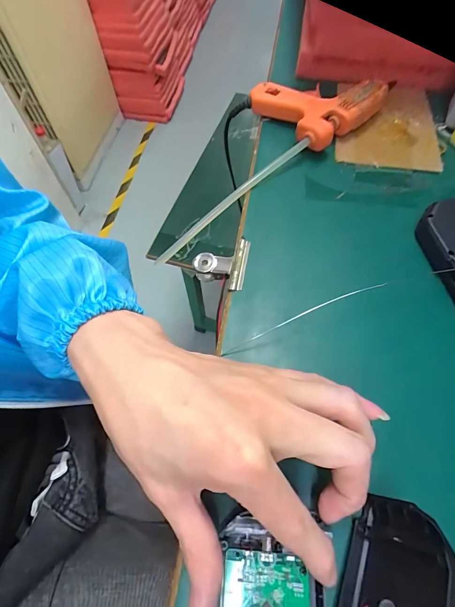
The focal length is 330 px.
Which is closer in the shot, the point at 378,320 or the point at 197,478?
the point at 197,478

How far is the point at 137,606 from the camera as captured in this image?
280 mm

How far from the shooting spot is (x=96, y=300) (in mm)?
207

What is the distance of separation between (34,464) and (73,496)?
5.5cm

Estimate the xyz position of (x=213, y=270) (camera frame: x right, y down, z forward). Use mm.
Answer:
(-12, -28, 281)

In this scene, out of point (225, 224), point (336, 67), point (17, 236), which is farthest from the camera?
point (225, 224)

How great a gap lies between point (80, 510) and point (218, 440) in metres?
0.25

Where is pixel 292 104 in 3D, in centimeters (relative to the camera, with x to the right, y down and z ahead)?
(7.0, -21.4, 35.5)

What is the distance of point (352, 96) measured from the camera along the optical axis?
1.107 ft

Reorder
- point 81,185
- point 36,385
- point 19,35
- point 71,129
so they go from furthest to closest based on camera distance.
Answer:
point 81,185 > point 71,129 > point 19,35 > point 36,385

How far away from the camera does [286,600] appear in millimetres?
167

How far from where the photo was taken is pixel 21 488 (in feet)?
1.03

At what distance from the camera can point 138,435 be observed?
0.510 ft

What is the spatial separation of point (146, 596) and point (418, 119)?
0.54 meters

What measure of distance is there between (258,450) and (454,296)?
0.21 metres

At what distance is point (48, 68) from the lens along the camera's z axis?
982 mm

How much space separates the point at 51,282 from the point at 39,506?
9.29 inches

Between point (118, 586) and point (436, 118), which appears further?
point (436, 118)

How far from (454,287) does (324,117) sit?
0.20m

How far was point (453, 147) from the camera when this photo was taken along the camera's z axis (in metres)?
0.34

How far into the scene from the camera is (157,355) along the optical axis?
0.594 ft

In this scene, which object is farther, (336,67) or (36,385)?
(336,67)

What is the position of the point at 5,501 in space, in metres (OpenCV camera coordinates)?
(-0.200, 0.178, 0.298)
